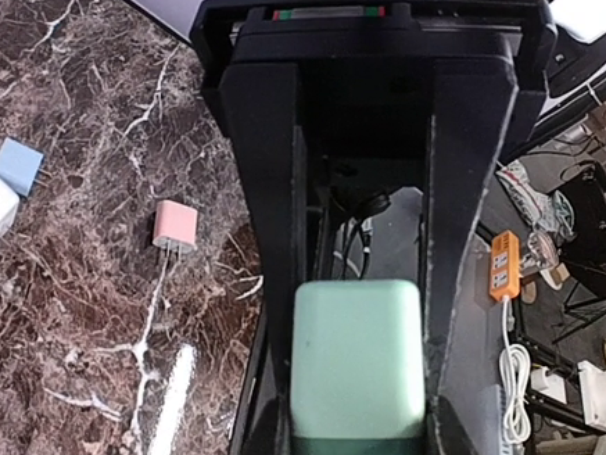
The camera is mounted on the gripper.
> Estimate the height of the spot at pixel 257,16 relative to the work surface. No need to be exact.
36cm.
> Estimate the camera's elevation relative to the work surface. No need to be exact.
43cm.
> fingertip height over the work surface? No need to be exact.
35cm.
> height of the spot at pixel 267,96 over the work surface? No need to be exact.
36cm.
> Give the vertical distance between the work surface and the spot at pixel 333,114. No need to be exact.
35cm.
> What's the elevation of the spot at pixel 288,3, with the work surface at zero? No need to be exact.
37cm.
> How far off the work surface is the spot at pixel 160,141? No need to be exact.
0cm.
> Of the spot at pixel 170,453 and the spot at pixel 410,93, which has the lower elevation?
The spot at pixel 170,453.
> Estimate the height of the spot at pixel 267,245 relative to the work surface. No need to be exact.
35cm.
